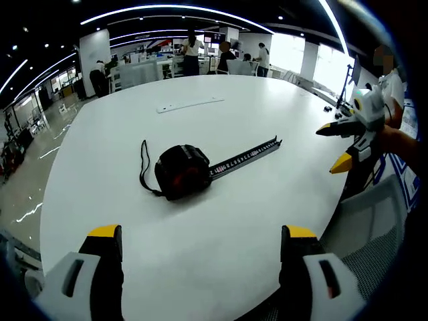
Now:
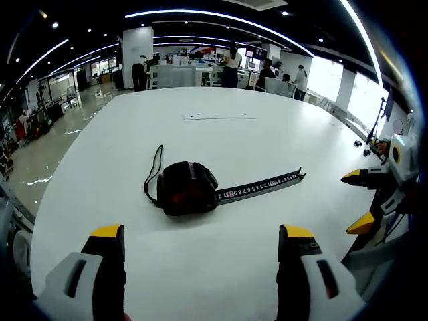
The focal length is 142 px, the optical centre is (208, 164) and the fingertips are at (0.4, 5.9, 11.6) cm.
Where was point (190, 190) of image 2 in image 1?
[188, 169]
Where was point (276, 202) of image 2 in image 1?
[261, 168]
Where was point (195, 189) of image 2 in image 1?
[193, 167]
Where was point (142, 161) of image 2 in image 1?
[128, 159]
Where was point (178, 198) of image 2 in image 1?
[179, 180]
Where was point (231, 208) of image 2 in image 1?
[225, 181]
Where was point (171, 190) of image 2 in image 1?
[172, 174]
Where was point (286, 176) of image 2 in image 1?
[265, 145]
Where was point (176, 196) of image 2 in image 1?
[177, 179]
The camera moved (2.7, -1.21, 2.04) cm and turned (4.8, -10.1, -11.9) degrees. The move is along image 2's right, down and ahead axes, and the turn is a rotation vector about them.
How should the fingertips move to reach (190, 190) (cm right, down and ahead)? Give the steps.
In image 1: (188, 169)
Lens distortion: small
With the camera's turn undone = (188, 169) rotated by (-4.8, 10.1, 11.9) degrees = (211, 179)
Disparity in x = 211 - 190 = 21 px
Pixels from centre = 211 - 208 = 3 px
Depth = (focal length * move right - pixels from centre * move ahead) / disparity = (142 * 2.7 - 3 * 2.04) / 21 = (383.4 - 6.12) / 21 = 377.28 / 21 = 18.0 cm
Right of the camera ~ -2.4 cm
Down from the camera ~ 3.4 cm
From the fingertips = (right, down, depth) - fingertips = (-2.4, 3.4, 18.0) - (0.4, 5.9, 11.6) = (-2.8, -2.5, 6.4) cm
If I closed now, would that point be between the fingertips? no
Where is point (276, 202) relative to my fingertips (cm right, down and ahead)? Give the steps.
In image 1: (261, 168)
Lens distortion: too large to triangulate
Depth ~ 24.9 cm
Right of the camera ~ 13.4 cm
Down from the camera ~ 7.5 cm
From the fingertips = (right, down, depth) - fingertips = (13.4, 7.5, 24.9) - (0.4, 5.9, 11.6) = (13.0, 1.6, 13.3) cm
If I closed now, would that point be between the fingertips? no
